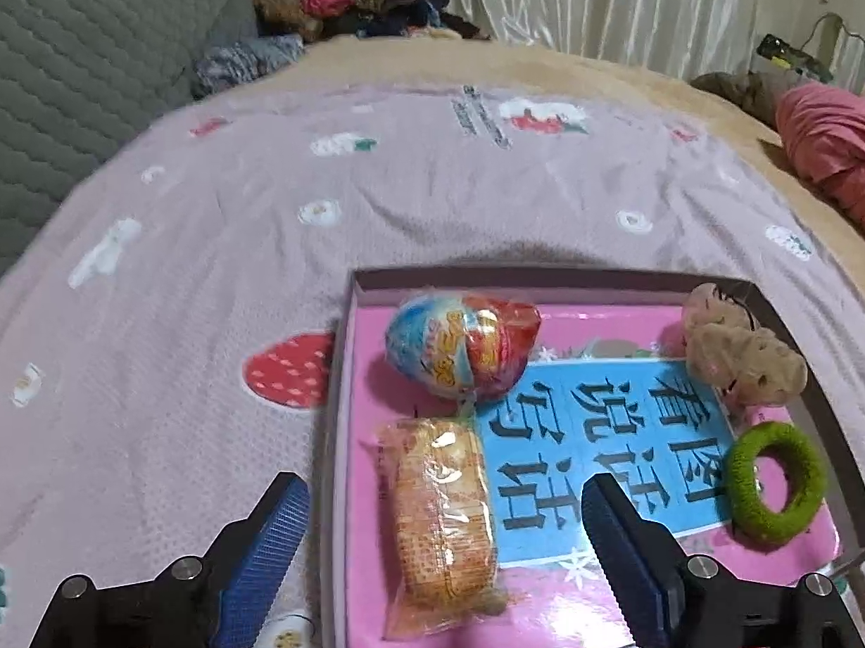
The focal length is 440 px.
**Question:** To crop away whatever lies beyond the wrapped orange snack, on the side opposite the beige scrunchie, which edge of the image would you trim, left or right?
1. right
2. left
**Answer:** 2.

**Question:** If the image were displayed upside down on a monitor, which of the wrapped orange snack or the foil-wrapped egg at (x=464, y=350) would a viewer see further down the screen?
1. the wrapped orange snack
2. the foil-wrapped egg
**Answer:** 2.

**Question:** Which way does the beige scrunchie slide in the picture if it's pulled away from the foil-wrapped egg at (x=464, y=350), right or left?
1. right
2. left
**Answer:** 1.

